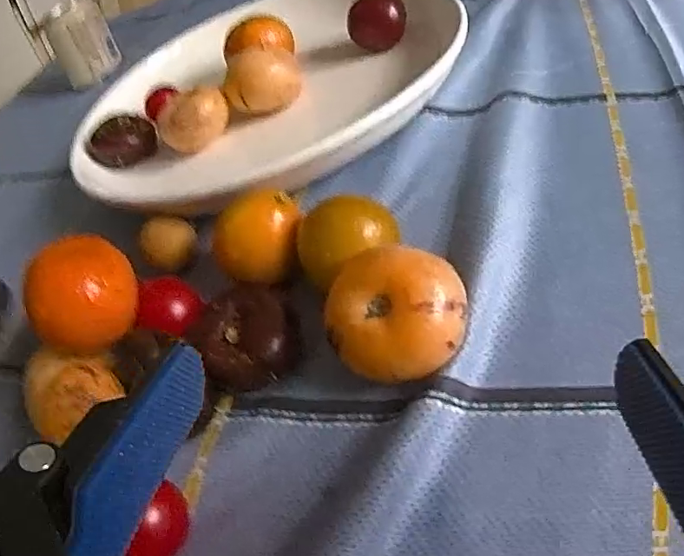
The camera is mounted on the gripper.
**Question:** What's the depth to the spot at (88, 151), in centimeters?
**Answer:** It's roughly 29.5 cm from the lens.

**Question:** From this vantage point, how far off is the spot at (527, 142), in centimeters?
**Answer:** Maybe 22.6 cm.

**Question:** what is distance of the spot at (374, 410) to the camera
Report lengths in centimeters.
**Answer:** Roughly 17.0 cm from the viewpoint.

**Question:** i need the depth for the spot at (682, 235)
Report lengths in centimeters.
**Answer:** Depth: 16.9 cm.

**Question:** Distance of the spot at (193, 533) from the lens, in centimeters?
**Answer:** 15.8 cm from the camera.

